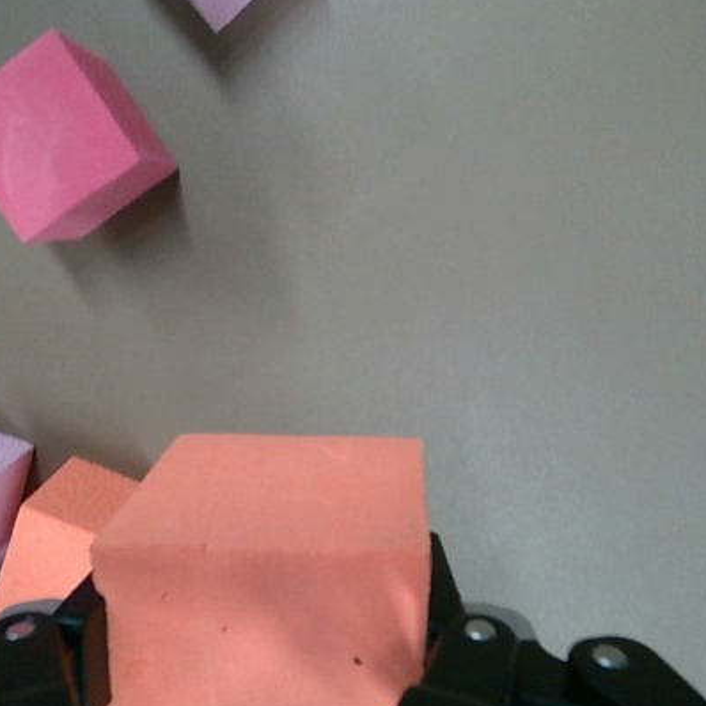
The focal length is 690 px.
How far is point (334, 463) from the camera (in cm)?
15.2
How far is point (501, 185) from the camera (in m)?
0.32
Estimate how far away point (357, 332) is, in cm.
33.5
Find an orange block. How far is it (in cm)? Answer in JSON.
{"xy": [265, 566], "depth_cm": 11.8}
